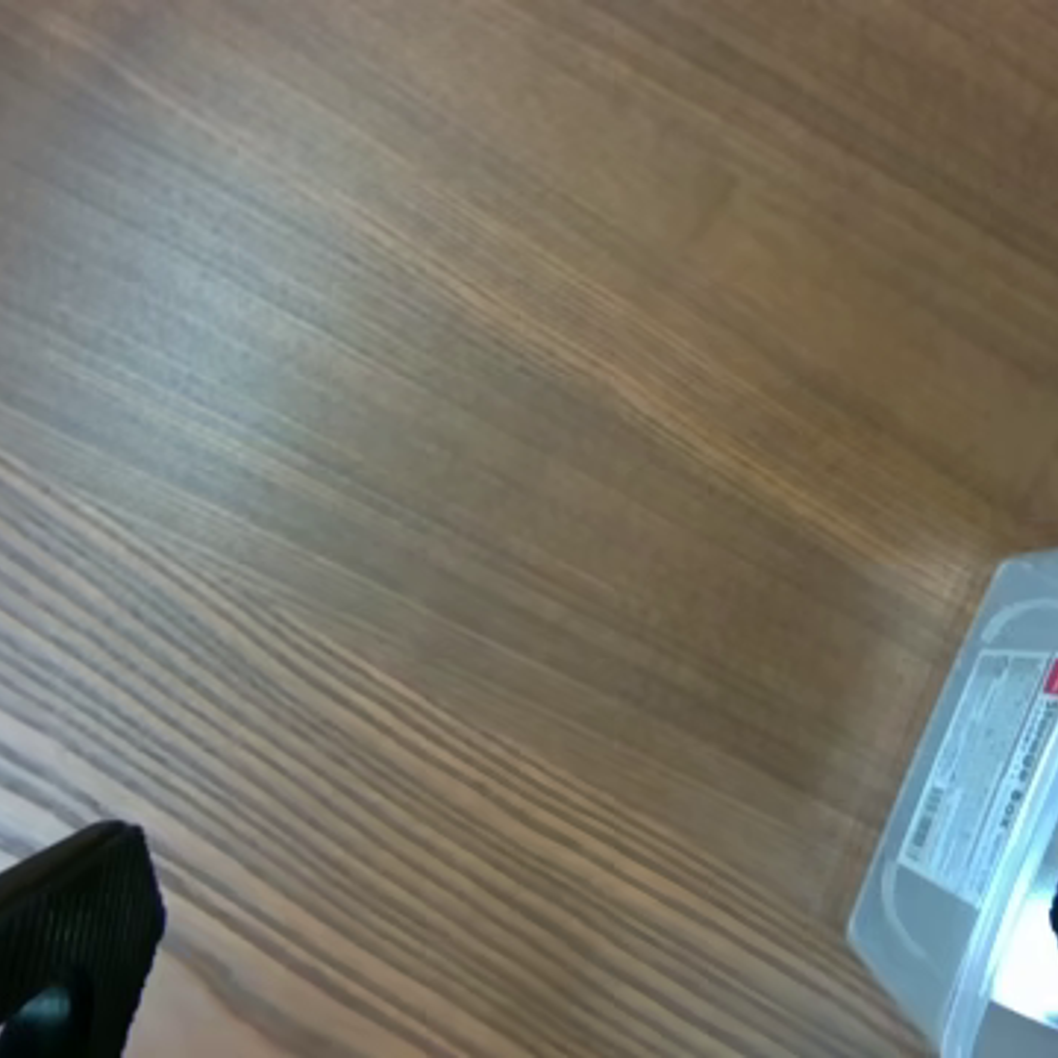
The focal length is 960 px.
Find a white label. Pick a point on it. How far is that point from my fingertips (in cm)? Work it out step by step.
Where the fingertips would meet: pixel (605, 869), depth ~ 9.5 cm
White label: pixel (1009, 703), depth ~ 30.2 cm
Forward = object depth - fingertip depth = 30.2 - 9.5 = 20.7 cm
Right of the fingertips ~ 12.6 cm
Down from the fingertips ~ 2.1 cm
Straight-line distance = sqrt(forward**2 + right**2 + down**2) = sqrt(20.7**2 + 12.6**2 + 2.1**2) = 24.3 cm
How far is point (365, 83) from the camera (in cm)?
33.6
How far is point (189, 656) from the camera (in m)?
0.316
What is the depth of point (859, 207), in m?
0.364
